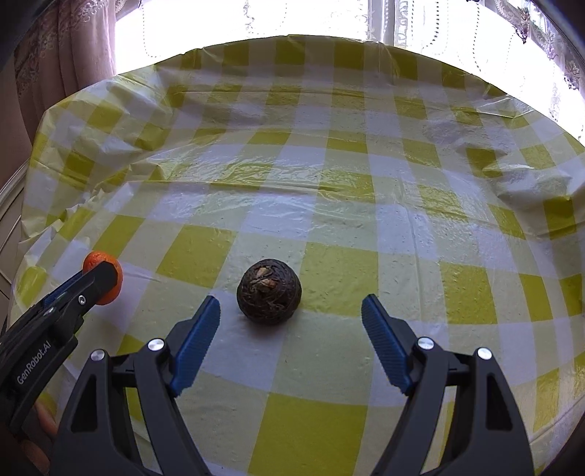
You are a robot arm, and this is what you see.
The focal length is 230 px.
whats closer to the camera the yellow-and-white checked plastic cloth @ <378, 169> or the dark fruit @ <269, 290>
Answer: The dark fruit
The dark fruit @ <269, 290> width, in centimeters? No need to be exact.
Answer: 4 centimeters
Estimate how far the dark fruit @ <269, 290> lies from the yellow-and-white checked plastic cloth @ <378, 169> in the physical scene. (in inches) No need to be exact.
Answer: 8 inches
